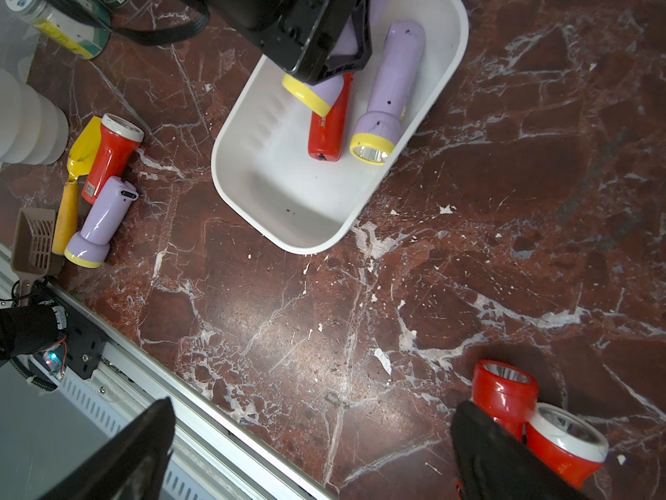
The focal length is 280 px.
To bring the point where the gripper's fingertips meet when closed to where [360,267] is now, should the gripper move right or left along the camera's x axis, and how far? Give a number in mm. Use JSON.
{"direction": "right", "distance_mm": 36}

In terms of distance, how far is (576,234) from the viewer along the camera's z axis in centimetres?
27.2

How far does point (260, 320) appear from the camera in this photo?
334 millimetres

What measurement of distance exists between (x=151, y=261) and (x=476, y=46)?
452 mm

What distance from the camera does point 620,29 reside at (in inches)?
10.64

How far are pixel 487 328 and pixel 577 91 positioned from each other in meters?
0.217

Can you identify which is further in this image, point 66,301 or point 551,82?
point 66,301

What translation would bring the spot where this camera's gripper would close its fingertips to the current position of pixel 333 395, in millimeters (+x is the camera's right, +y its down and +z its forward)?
(6, 99, 218)

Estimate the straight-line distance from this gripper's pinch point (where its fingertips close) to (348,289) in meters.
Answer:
0.220

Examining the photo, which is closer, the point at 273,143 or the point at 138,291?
the point at 273,143

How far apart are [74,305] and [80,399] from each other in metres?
0.132

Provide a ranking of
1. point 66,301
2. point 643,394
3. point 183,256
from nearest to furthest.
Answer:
point 643,394 → point 183,256 → point 66,301

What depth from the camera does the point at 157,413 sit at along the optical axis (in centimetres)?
8.1

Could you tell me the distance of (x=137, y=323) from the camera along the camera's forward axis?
37.4cm

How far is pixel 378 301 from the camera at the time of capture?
0.306m

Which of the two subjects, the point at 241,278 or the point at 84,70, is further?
the point at 84,70

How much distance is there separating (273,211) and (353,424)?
9.40 inches

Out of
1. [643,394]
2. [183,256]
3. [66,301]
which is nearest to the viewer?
[643,394]

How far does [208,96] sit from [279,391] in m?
0.362

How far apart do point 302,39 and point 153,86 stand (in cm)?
35.1

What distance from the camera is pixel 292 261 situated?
328 mm

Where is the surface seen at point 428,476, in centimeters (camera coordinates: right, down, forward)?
(9.5, 21.1, 28.9)

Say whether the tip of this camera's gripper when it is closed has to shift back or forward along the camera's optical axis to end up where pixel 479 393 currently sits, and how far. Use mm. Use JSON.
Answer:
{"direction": "forward", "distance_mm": 162}

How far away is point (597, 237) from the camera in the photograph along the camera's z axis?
0.268m

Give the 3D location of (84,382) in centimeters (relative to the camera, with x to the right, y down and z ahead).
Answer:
(-37.0, 18.4, 38.7)

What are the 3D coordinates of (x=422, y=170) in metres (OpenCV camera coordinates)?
(0.091, -0.077, 0.301)

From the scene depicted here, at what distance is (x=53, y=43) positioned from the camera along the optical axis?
0.432 metres
